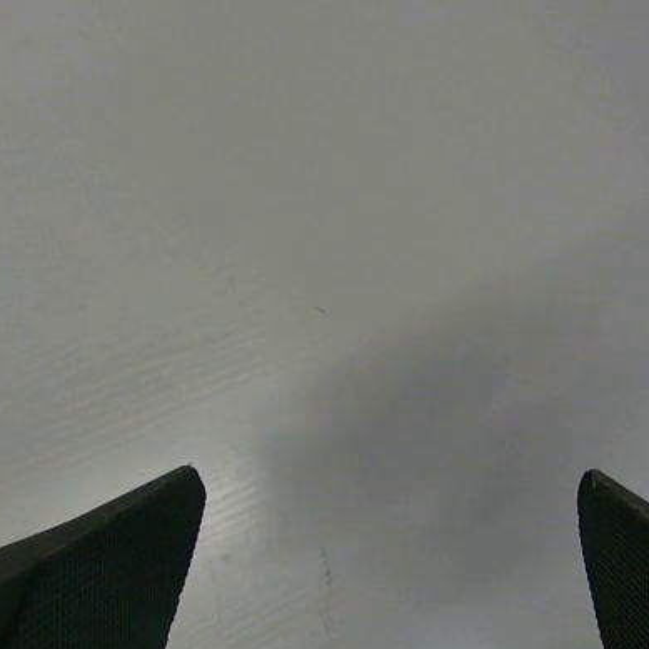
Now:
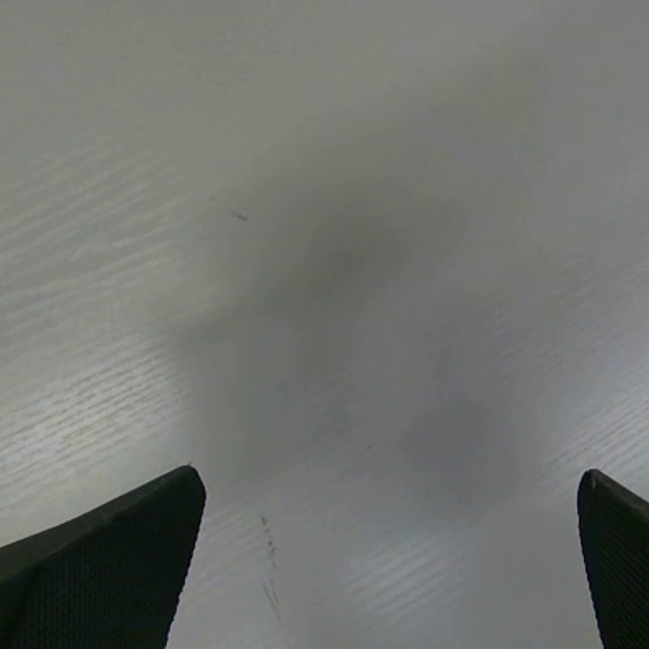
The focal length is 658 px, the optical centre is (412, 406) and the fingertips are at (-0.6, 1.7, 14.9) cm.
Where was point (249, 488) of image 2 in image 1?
[311, 528]
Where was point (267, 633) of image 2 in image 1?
[321, 648]
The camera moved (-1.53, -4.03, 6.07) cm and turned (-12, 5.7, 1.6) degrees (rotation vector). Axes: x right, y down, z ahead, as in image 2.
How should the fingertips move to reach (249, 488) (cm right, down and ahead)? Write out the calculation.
Match in image 1: (311, 528)
Lens distortion: small
Corrected for the turn = (311, 528) rotated by (12, -5.7, -1.6) degrees = (246, 393)
Disparity in y = 393 - 488 = -95 px
Pixels from centre = 393 - 406 = -13 px
Depth = (focal length · move down - pixels from centre · move ahead) / disparity = (658 · (-4.03) - (-13) · 6.07) / (-95) = (-2651.74 - (-78.91)) / (-95) = -2572.83 / (-95) = 27.1 cm
Right of the camera = (x - centre x) · depth / focal length = (249 - 412) · 27.1 / 658 = -6.7 cm
Down from the camera = (y - centre y) · depth / focal length = (488 - 406) · 27.1 / 658 = 3.4 cm
From the fingertips = (right, down, depth) - fingertips = (-6.7, 3.4, 27.1) - (-0.6, 1.7, 14.9) = (-6.1, 1.7, 12.2) cm
Between the fingers? no
